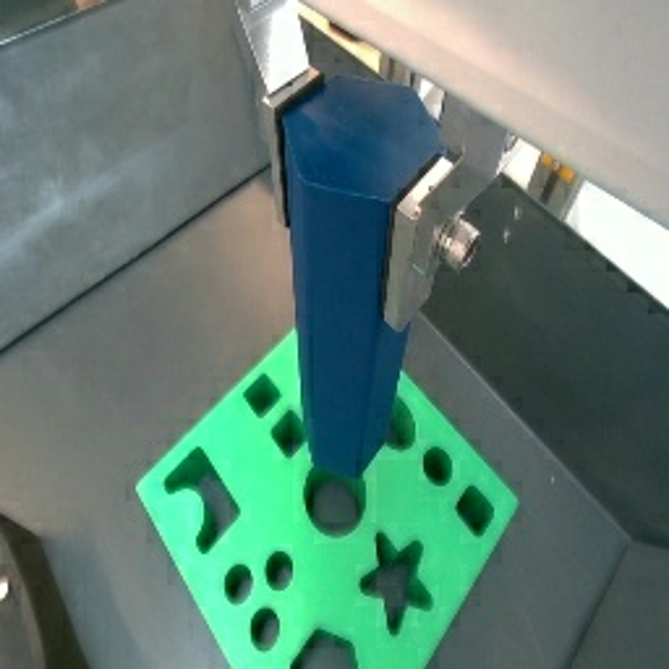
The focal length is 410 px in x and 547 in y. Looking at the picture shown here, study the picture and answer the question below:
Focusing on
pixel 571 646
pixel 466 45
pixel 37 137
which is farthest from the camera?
pixel 37 137

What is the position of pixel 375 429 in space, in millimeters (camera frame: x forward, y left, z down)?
(198, -23, 35)

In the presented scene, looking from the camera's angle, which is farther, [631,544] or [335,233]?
[631,544]

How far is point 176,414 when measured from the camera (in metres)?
0.41

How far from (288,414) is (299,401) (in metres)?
0.01

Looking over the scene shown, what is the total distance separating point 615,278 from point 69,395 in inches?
19.72

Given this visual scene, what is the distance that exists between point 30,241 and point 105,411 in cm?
17.0

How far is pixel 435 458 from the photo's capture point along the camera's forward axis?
0.37 metres

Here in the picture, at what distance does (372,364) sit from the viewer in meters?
0.16

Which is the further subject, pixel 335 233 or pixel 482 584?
pixel 482 584

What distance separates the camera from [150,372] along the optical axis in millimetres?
432

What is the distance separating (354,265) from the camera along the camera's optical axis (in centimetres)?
12.6

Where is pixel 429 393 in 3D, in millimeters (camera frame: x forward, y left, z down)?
(433, -109, 47)

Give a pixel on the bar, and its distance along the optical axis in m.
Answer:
[348, 314], 0.141 m

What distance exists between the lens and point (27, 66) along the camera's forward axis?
0.42m

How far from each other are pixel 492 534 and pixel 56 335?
0.47 m

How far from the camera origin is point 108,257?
0.48 m

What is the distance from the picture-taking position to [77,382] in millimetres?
424
